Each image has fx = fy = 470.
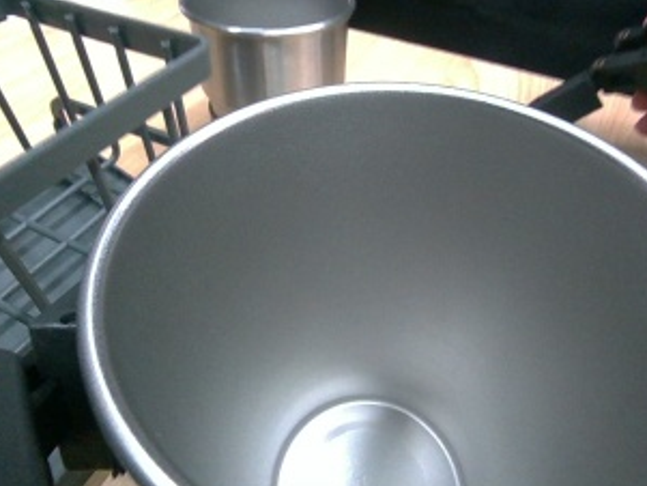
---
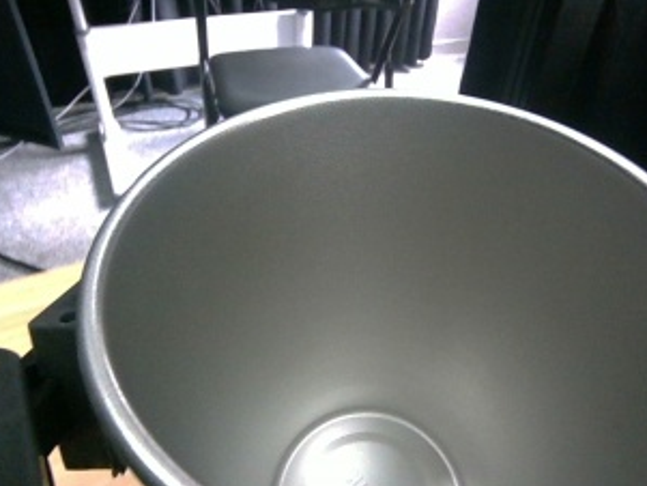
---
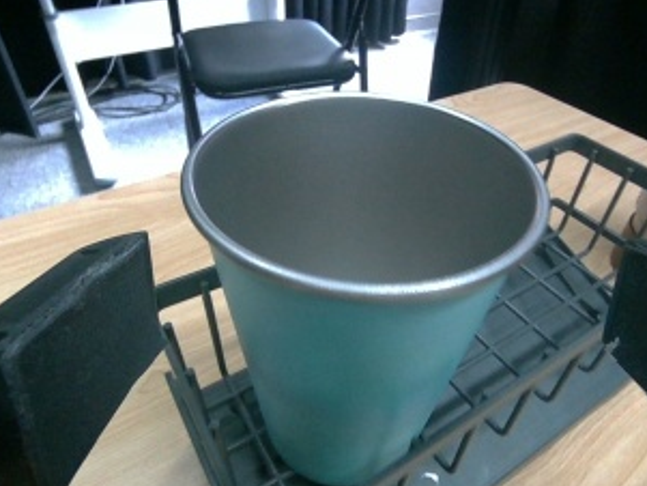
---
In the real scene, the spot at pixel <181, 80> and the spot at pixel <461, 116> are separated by 99.2 cm, point to point.
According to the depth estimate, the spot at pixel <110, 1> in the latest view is 167.9 cm from the camera.
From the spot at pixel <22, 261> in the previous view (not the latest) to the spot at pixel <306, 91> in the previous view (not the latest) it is 86.1 cm.
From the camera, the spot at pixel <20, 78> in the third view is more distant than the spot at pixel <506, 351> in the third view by 152.0 cm.
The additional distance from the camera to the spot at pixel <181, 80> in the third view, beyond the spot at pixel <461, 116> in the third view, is 87.5 cm.
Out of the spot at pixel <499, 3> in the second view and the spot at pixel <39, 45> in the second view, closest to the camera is the spot at pixel <499, 3> in the second view.
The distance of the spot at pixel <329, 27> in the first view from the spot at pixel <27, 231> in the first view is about 14.2 cm.
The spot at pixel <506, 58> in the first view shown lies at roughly 102.2 cm from the camera.
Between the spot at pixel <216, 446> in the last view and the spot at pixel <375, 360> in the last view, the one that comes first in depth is the spot at pixel <375, 360> in the last view.
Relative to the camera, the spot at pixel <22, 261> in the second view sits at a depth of 123.1 cm.
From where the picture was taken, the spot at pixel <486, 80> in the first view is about 33.2 cm away.
